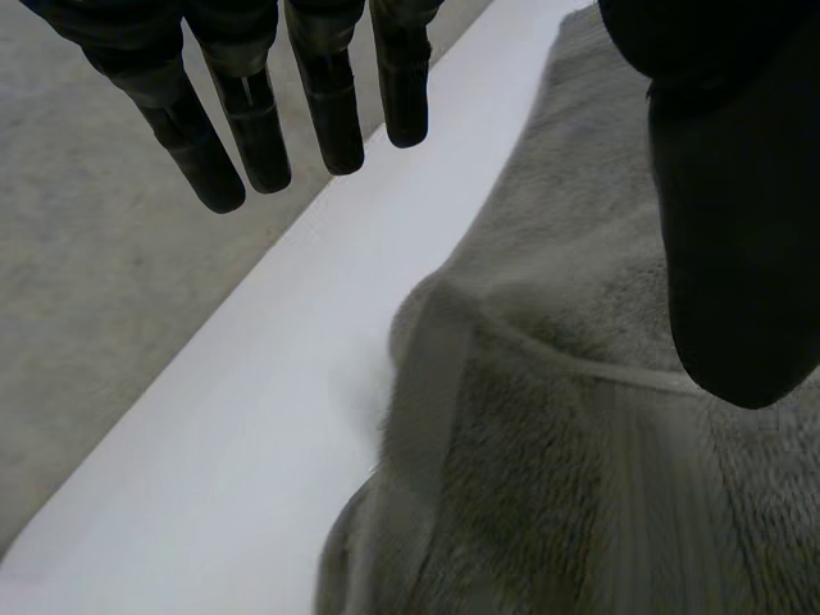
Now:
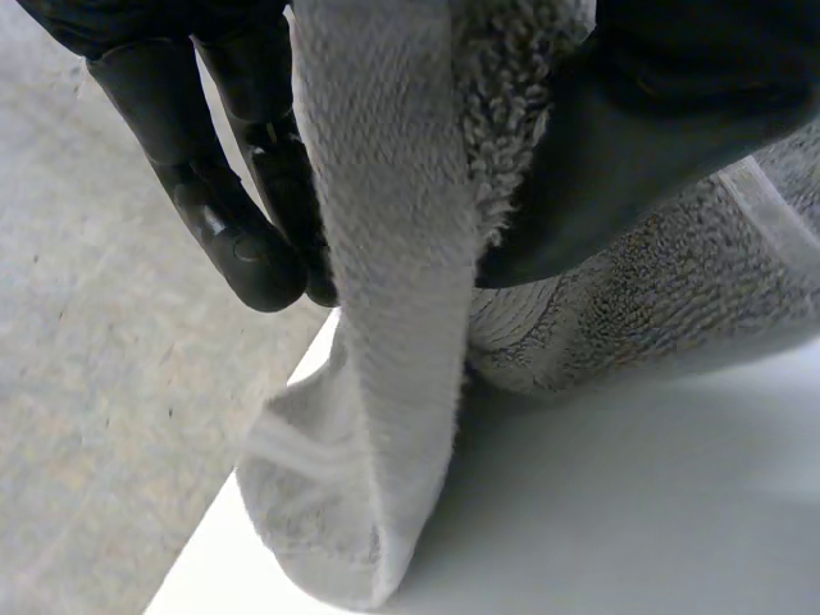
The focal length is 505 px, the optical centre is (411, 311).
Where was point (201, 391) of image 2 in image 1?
[174, 244]
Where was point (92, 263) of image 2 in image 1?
[56, 66]
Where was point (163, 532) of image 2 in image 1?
[120, 378]
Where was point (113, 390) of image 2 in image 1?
[75, 225]
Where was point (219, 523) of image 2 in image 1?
[183, 390]
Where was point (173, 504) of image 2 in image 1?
[133, 353]
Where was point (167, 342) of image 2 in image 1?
[141, 183]
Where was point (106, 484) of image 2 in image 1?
[63, 323]
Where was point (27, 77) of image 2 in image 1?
out of view
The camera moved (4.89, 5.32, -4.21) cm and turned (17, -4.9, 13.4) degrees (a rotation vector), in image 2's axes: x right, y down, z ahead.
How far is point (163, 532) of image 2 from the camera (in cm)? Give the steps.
Same point in image 1: (120, 378)
Lens distortion: small
Without the rotation = (120, 378) rotated by (-17, 4.9, -13.4) degrees = (190, 601)
Disparity in y = 601 − 532 = 69 px
Pixels from centre = 601 − 311 = 290 px
Depth = (focal length × move down − pixels from centre × move ahead) ÷ disparity = (505 × 5.32 − 290 × (-4.21)) ÷ 69 = (2686.6 − (-1220.9)) ÷ 69 = 3907.5 ÷ 69 = 56.6 cm
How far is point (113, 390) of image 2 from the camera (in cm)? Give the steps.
Same point in image 1: (75, 225)
Lens distortion: small
Without the rotation = (75, 225) rotated by (-17, 4.9, -13.4) degrees = (136, 448)
Disparity in y = 448 − 390 = 58 px
Pixels from centre = 448 − 311 = 137 px
Depth = (focal length × move down − pixels from centre × move ahead) ÷ disparity = (505 × 5.32 − 137 × (-4.21)) ÷ 58 = (2686.6 − (-576.77)) ÷ 58 = 3263.37 ÷ 58 = 56.3 cm
